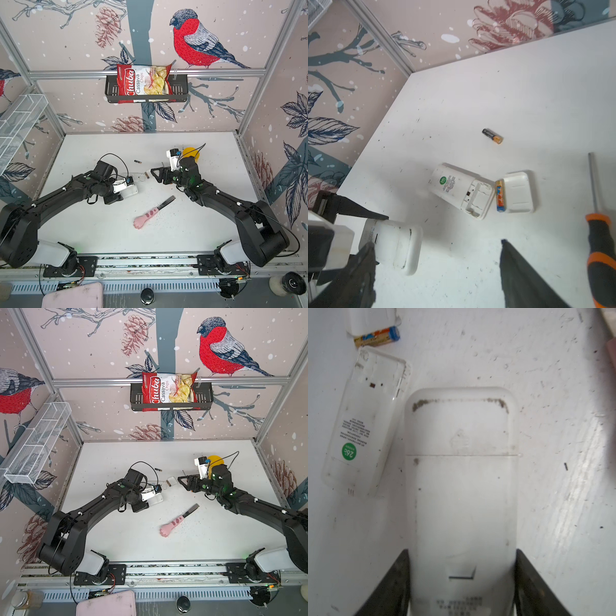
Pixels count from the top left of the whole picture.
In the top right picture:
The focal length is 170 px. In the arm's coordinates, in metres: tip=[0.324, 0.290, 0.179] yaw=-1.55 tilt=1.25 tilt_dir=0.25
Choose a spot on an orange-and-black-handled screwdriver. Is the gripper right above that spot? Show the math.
Orange-and-black-handled screwdriver: pixel (602, 256)
Where the gripper would land: (517, 281)
Gap right in the image ≈ 0.085 m
Gap up in the image ≈ 0.010 m
Image right, in the arm's axes = (cos(yaw), sin(yaw)) = (cos(-1.55), sin(-1.55)) = (0.021, -1.000)
Image up, in the arm's axes = (-sin(yaw), cos(yaw)) = (1.000, 0.021)
Move = gap right × image right + gap up × image up = 0.085 × (0.021, -1.000) + 0.010 × (1.000, 0.021) = (0.012, -0.085) m
New position = tip + move = (0.324, 0.290) + (0.012, -0.085) = (0.336, 0.205) m
Distance to move = √(0.012² + (-0.085)²) = 0.086 m
Lined up (within 0.02 m)? 0.086 ≥ 0.02, so no
